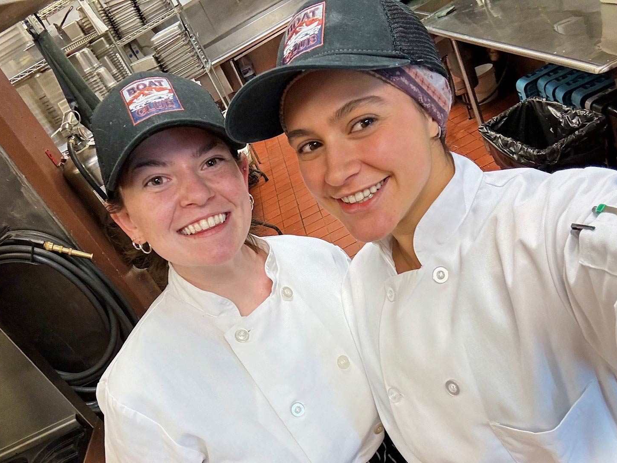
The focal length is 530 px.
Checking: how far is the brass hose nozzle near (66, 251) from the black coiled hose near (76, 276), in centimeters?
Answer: 8.7 centimeters
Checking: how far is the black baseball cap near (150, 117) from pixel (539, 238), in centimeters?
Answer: 58.5 centimeters
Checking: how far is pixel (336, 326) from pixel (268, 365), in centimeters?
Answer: 14.9 centimeters
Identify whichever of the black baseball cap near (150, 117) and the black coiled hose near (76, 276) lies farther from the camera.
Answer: the black coiled hose
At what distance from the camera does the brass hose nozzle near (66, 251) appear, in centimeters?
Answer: 135.3 centimeters
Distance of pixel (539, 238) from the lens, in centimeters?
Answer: 64.1 centimeters
